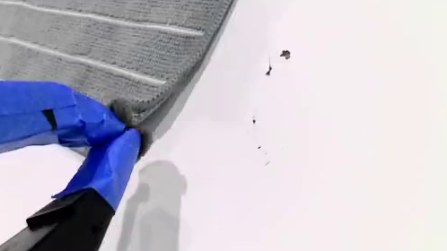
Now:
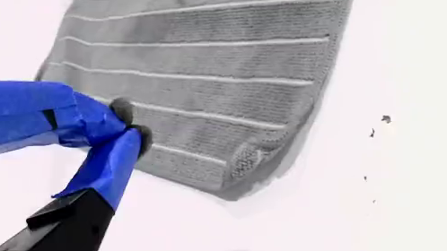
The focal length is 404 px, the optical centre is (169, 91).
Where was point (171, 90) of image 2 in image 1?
[59, 29]
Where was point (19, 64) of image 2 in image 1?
out of view
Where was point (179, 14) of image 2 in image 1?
out of view
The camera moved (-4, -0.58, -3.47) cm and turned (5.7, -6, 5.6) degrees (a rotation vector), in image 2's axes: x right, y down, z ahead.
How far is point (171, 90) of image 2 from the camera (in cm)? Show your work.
Same point in image 1: (59, 29)
Lens distortion: small
Corrected for the turn = (59, 29) rotated by (-5.7, 6, -5.6) degrees = (101, 79)
Disparity in x = 101 - 171 = -70 px
Pixels from centre = 101 - 169 = -68 px
Depth = (focal length * move right - pixels from centre * move ahead) / disparity = (404 * (-4) - (-68) * (-3.47)) / (-70) = (-1616 - 235.96) / (-70) = -1851.96 / (-70) = 26.5 cm
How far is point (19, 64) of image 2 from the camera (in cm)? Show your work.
Same point in image 1: out of view, so can't triangulate
Estimated depth: about 43.1 cm
